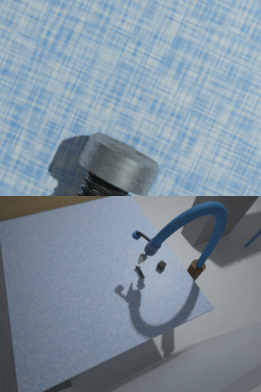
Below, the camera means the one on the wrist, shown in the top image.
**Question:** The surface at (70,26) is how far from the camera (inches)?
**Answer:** 8.9 in

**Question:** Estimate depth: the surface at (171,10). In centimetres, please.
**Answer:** 22.8 cm

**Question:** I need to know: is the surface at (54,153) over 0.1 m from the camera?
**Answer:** yes

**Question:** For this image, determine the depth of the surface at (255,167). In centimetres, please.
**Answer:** 23.0 cm

